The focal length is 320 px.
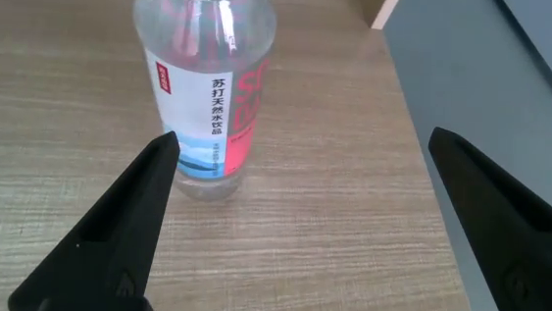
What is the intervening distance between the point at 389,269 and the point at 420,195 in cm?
8.0

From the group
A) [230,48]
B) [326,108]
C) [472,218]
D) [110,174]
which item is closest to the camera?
[472,218]

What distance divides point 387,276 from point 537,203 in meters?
0.202

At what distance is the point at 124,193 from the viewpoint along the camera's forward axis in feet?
0.287

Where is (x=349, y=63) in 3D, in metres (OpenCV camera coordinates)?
(0.083, -0.104, 0.362)

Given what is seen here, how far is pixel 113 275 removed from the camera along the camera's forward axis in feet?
0.229

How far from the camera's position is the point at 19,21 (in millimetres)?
300

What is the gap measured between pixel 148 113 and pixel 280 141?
0.120 m

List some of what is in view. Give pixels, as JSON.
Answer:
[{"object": "clear water bottle", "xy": [207, 79]}]

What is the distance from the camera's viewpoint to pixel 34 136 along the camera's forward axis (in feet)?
0.833

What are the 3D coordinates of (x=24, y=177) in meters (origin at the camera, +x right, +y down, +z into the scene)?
(-0.188, 0.016, 0.239)

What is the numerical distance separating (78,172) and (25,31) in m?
0.157

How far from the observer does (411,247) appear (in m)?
0.277

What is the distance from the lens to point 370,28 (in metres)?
0.394

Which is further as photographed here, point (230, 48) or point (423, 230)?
point (423, 230)

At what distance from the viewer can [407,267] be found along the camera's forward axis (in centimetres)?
26.8

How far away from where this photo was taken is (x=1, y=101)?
0.261m

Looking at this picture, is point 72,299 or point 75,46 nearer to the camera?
point 72,299
